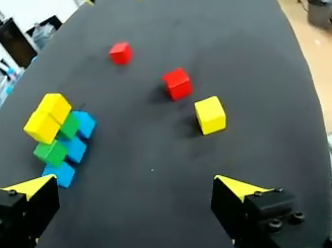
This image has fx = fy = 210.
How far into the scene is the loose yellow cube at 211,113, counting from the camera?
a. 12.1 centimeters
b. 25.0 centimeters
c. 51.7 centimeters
b
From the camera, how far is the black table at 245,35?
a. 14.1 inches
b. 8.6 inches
a
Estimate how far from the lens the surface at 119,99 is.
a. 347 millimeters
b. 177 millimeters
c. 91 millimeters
a
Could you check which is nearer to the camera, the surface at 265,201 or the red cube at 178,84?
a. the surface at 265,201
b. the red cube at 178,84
a
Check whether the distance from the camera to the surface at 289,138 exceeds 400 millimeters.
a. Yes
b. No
b
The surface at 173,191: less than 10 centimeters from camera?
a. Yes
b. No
b
